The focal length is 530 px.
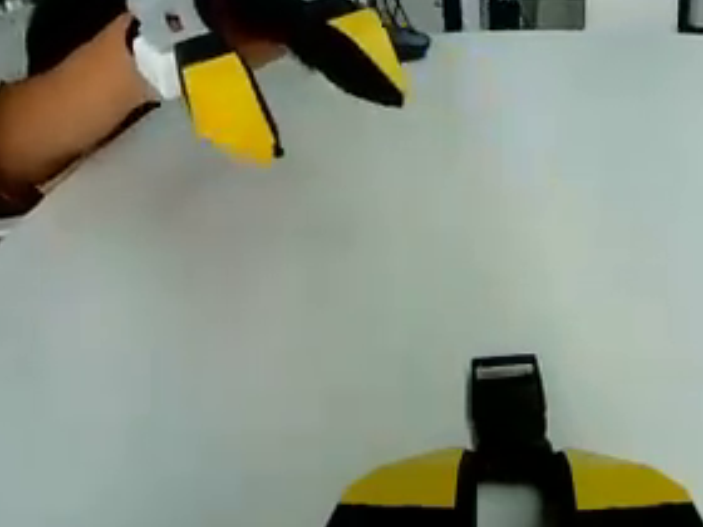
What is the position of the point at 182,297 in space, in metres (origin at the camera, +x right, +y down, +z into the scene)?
(-0.077, 0.016, 0.229)

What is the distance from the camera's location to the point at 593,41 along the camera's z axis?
0.51m

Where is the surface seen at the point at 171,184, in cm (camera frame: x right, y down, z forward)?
(-12.3, -4.9, 33.9)

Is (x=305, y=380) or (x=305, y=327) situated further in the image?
(x=305, y=327)

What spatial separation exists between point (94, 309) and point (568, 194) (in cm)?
24.1

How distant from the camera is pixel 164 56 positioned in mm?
197

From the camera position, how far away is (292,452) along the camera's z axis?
0.15 meters

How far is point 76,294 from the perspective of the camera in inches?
9.76

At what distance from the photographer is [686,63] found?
414 mm

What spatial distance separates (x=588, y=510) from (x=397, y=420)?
3.08 inches

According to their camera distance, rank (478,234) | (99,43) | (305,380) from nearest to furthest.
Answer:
(305,380) → (478,234) → (99,43)

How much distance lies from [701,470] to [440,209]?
169 mm

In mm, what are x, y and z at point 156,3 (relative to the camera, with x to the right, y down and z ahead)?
(-100, -114, 216)

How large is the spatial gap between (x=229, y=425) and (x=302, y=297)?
6.6 cm

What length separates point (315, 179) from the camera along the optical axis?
30.4 cm

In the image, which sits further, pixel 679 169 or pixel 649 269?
pixel 679 169

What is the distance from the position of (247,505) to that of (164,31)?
183 mm

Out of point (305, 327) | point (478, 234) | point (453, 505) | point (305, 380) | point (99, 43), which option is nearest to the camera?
point (453, 505)

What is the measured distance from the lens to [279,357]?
18.7 centimetres

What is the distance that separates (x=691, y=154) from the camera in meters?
0.26

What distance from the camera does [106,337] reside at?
216 millimetres

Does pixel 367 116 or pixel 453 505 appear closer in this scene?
pixel 453 505

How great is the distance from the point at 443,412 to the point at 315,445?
0.131ft
